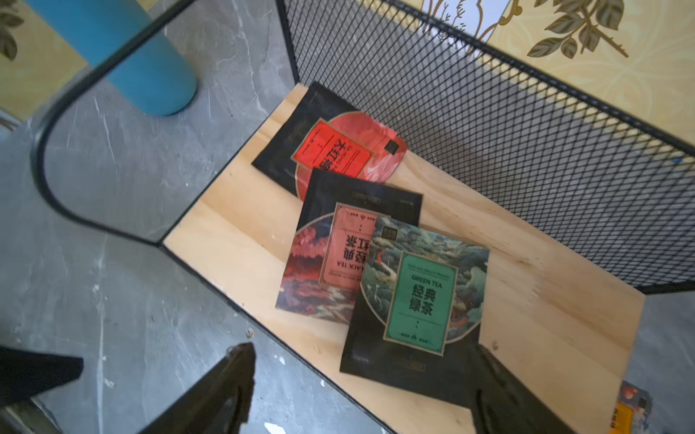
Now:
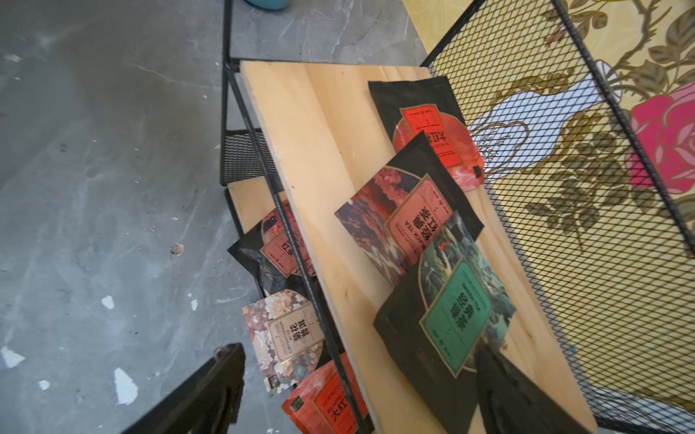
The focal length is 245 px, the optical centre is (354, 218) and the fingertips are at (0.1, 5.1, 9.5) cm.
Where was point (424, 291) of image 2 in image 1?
[376, 311]
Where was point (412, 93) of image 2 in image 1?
[292, 132]
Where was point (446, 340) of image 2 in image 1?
[418, 332]
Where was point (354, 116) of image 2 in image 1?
[257, 204]
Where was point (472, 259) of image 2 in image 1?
[417, 243]
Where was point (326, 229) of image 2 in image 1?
[279, 316]
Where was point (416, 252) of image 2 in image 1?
[359, 279]
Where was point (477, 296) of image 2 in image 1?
[433, 275]
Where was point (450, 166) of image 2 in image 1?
[360, 170]
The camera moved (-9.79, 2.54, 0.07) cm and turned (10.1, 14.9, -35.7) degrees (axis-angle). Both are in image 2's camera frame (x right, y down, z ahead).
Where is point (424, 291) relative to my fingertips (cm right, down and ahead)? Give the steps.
Match in image 1: (376, 311)
Lens distortion: small
Without the rotation = (376, 311) rotated by (-10.1, -14.9, 35.7) degrees = (234, 341)
Shift in x = 234 - 424 = -190 px
Pixels from centre = 234 - 354 = -120 px
Depth = (focal length * move right - pixels from centre * move ahead) / shift = (245 * (-9.79) - (-120) * 0.07) / (-190) = (-2398.55 - (-8.4)) / (-190) = -2390.15 / (-190) = 12.6 cm
Right of the camera ≈ 3.5 cm
Down from the camera ≈ 3.5 cm
From the fingertips = (right, down, depth) - fingertips = (3.5, 3.5, 12.6) - (0.1, 5.1, 9.5) = (3.4, -1.6, 3.1) cm
Would the fingertips close on that exact spot? no
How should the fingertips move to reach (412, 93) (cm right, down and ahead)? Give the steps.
Match in image 1: (292, 132)
Lens distortion: small
Without the rotation = (292, 132) rotated by (-10.1, -14.9, 35.7) degrees = (281, 132)
Shift in x = 281 - 412 = -131 px
Pixels from centre = 281 - 354 = -73 px
Depth = (focal length * move right - pixels from centre * move ahead) / shift = (245 * (-9.79) - (-73) * 0.07) / (-131) = (-2398.55 - (-5.11)) / (-131) = -2393.44 / (-131) = 18.3 cm
Right of the camera ≈ 4.3 cm
Down from the camera ≈ -8.7 cm
From the fingertips = (right, down, depth) - fingertips = (4.3, -8.7, 18.3) - (0.1, 5.1, 9.5) = (4.2, -13.8, 8.8) cm
Would the fingertips close on that exact spot? no
